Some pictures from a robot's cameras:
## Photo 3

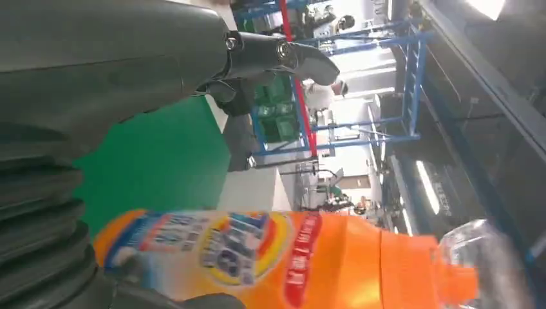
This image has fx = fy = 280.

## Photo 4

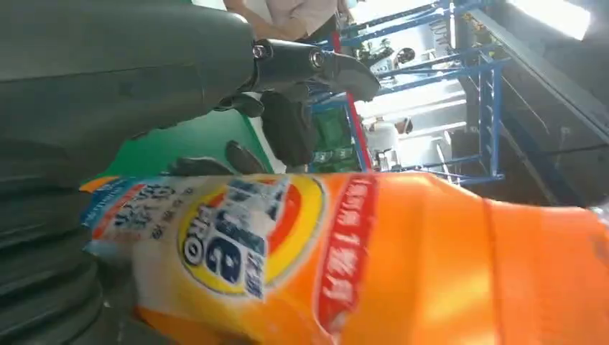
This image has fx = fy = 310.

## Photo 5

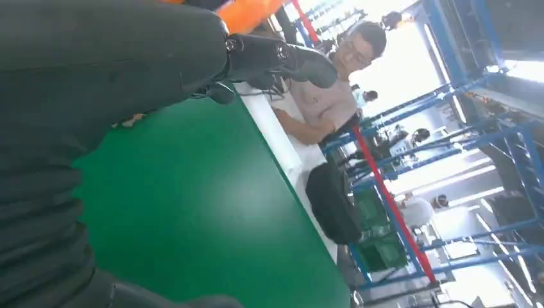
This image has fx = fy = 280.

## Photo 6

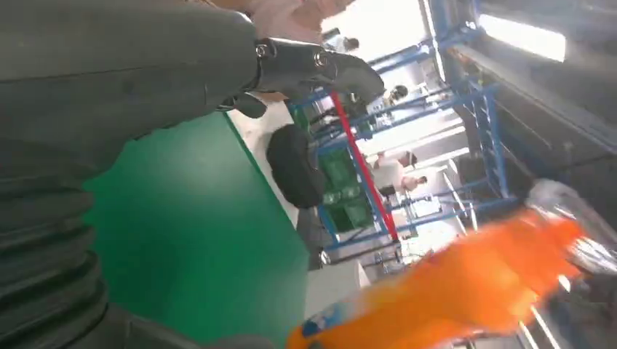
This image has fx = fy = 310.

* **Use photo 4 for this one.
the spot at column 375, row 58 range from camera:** 320 centimeters.
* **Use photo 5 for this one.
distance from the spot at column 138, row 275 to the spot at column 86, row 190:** 10 centimeters.
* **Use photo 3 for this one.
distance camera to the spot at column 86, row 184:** 40 centimeters.
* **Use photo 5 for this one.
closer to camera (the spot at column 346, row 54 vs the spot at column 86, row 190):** The spot at column 86, row 190.
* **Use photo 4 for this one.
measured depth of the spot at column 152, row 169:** 45 centimeters.
